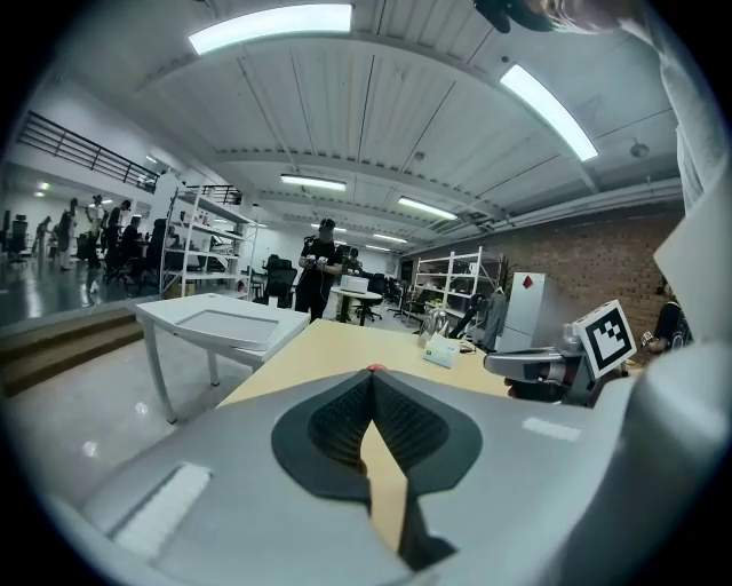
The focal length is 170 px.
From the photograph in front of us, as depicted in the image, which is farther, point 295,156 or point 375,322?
point 375,322

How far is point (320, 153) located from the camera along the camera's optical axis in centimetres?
227.8

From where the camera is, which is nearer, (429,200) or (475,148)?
(475,148)

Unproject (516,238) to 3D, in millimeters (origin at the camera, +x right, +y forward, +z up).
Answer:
(2844, 2652, 945)

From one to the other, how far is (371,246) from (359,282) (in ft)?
9.370

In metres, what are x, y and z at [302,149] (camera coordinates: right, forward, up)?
(-1.028, 2.164, 2.159)

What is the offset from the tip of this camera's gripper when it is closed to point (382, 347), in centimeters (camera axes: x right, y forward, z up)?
(5.6, 65.1, -22.0)

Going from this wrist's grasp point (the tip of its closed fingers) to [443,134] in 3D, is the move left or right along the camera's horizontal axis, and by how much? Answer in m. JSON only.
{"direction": "right", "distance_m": 0.870}

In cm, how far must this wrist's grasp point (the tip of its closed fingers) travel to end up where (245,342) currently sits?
56.7

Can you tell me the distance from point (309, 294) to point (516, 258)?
3.566 meters

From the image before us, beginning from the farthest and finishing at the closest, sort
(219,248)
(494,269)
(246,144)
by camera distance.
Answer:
(494,269), (219,248), (246,144)

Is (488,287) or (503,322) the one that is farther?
(488,287)

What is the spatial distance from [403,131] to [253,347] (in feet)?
8.200

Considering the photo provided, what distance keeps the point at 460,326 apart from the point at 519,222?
2480 millimetres

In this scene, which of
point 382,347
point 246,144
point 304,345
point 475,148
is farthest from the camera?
point 246,144

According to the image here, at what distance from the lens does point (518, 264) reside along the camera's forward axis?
256.9cm

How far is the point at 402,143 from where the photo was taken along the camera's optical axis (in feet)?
6.097

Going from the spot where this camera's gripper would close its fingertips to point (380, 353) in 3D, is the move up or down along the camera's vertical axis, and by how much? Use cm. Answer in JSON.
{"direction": "down", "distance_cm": 22.4}

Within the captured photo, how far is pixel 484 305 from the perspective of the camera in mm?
3148

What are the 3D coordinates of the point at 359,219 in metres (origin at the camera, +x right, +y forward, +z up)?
(-0.262, 4.937, 2.050)

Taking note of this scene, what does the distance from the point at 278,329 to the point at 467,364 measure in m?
0.846

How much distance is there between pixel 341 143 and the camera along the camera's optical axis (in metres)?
2.002

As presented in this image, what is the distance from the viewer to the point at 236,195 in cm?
519.0

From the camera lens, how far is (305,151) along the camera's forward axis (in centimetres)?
222.8

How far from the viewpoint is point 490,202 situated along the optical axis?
2671 mm

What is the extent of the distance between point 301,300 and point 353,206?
132.72 inches

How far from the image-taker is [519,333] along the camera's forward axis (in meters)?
1.909
